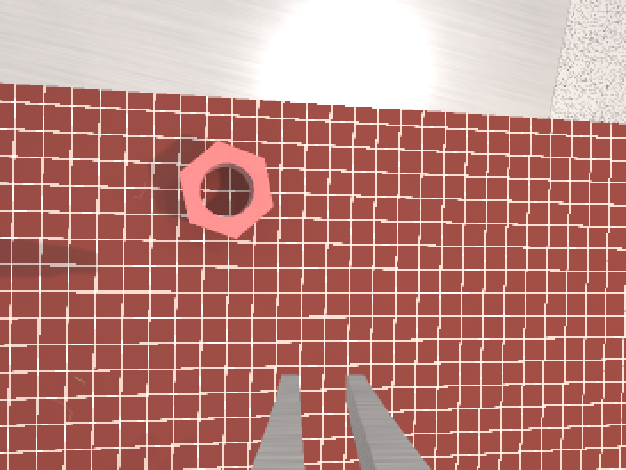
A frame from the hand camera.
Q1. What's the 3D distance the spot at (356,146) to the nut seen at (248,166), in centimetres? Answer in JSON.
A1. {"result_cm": 6.2}

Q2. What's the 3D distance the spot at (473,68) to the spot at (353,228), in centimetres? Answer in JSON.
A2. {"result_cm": 10.7}

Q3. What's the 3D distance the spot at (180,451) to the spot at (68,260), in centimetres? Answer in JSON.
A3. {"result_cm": 10.6}

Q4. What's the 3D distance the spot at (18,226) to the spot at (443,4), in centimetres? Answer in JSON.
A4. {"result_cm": 23.7}

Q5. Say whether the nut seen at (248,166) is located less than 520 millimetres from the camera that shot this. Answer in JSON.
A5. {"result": true}

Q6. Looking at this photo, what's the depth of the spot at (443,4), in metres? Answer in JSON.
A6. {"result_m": 0.270}

